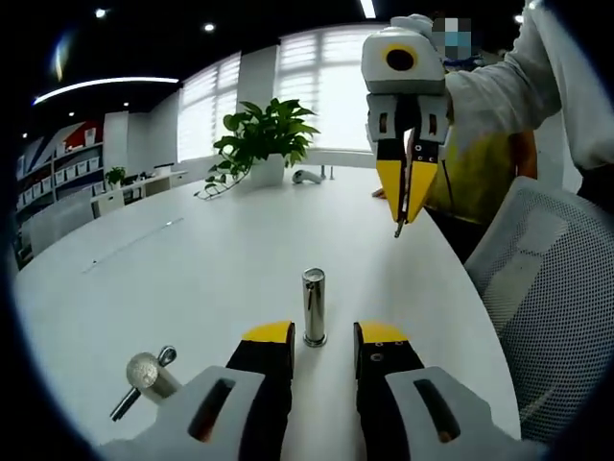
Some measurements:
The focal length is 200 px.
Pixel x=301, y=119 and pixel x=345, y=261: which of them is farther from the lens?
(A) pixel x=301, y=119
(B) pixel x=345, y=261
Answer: (A)
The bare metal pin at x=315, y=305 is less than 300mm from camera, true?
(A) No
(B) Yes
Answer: (B)
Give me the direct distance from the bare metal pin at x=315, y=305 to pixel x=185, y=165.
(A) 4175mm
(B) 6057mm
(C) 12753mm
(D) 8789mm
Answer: (A)
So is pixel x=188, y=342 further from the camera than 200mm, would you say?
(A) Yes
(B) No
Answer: (B)
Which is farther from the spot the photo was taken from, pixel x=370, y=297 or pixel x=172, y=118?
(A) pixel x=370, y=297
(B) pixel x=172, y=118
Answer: (B)
